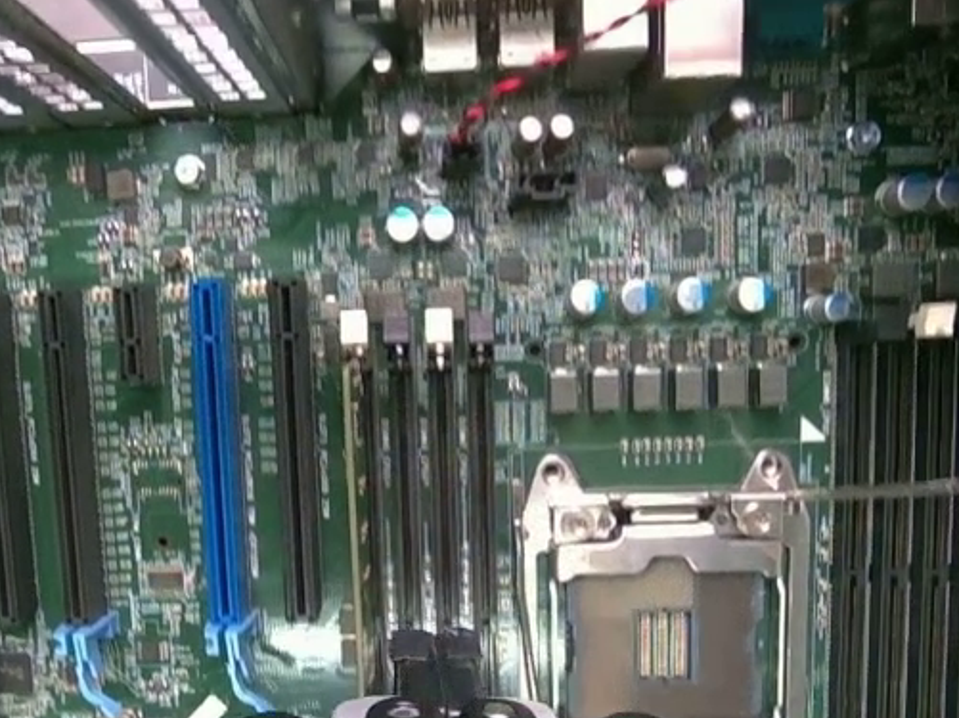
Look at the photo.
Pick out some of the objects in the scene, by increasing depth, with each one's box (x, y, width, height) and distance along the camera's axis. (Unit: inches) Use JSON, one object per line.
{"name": "cylindrical capacitor", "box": [706, 96, 50, 51], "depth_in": 7.0}
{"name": "cylindrical capacitor", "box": [875, 172, 61, 44], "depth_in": 7.1}
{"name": "cylindrical capacitor", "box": [727, 276, 44, 40], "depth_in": 7.3}
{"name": "cylindrical capacitor", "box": [670, 276, 38, 40], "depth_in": 7.3}
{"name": "cylindrical capacitor", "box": [804, 291, 52, 34], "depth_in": 7.4}
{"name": "cylindrical capacitor", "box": [567, 278, 38, 44], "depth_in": 7.4}
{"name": "cylindrical capacitor", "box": [421, 205, 35, 40], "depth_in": 7.4}
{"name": "cylindrical capacitor", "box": [385, 205, 36, 40], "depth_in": 7.4}
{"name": "blue expansion slot", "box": [190, 280, 61, 377], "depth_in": 7.6}
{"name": "black expansion slot", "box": [113, 283, 50, 104], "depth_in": 7.6}
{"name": "black expansion slot", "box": [38, 289, 69, 331], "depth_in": 7.7}
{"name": "black memory slot", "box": [268, 278, 55, 342], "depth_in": 7.8}

